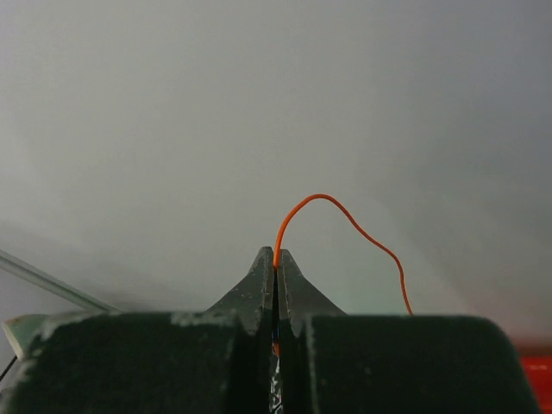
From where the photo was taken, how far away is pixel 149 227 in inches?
14.90

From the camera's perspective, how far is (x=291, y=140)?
20.6 centimetres

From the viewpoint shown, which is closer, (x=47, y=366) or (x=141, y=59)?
(x=47, y=366)

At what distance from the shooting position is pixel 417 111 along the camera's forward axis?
0.538 feet

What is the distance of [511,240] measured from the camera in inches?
8.37

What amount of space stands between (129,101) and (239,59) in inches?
3.77

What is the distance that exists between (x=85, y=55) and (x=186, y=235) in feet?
0.66

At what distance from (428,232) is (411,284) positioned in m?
0.08

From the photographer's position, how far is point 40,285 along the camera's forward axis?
0.80m

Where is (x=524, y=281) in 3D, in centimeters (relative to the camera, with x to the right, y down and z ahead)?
(17.8, 5.1, 24.2)

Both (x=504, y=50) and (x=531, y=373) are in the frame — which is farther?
(x=531, y=373)

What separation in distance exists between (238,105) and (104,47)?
8.6 centimetres

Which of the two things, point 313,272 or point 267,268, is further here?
point 313,272

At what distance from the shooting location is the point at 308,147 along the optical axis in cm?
20.6

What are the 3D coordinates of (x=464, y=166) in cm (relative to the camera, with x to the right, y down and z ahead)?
(10.0, -2.4, 18.1)

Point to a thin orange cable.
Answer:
[345, 211]

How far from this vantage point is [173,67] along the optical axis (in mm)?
192

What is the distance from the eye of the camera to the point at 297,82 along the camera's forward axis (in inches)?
6.80
